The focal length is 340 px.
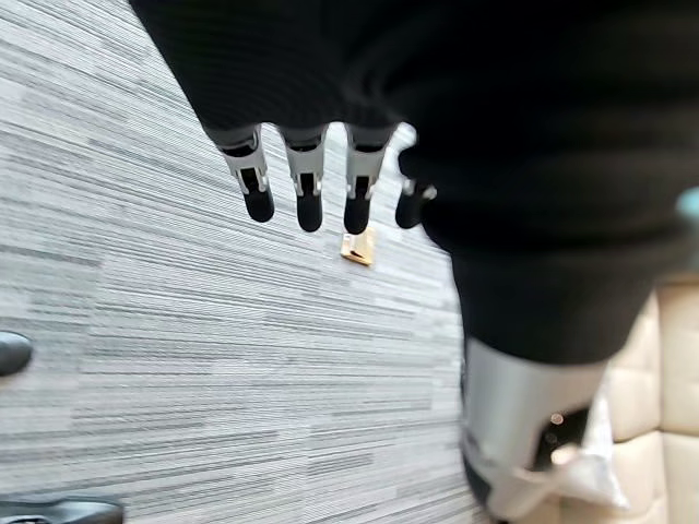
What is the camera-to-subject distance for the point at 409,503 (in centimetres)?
102.1

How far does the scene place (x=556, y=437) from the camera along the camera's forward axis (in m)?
0.06

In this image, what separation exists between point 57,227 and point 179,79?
0.65 meters

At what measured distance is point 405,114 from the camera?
0.214 ft

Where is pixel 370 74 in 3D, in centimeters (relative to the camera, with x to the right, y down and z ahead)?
(0.2, -3.7, 6.2)

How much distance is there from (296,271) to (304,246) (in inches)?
2.68

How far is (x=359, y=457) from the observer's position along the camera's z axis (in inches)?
36.08

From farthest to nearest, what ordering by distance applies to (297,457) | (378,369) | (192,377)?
(378,369) > (297,457) > (192,377)

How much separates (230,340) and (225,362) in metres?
0.05

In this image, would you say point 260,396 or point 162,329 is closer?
point 162,329

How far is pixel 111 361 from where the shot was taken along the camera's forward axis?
0.58 m

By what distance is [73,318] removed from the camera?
1.816ft

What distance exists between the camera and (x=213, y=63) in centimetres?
6.9

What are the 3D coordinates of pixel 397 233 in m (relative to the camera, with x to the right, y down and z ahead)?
(0.122, -0.157, 1.083)

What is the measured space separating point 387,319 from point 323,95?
0.96 meters

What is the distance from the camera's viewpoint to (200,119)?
3.49 inches

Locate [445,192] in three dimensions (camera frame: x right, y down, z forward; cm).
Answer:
(1.6, -1.7, 6.5)

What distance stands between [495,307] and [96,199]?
719 millimetres

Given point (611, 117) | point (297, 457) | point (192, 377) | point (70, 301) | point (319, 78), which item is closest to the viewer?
point (611, 117)

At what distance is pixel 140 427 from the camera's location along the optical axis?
1.976 feet

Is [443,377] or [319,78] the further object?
[443,377]

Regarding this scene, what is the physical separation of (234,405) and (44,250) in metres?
0.42

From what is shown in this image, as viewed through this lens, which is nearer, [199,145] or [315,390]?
[199,145]
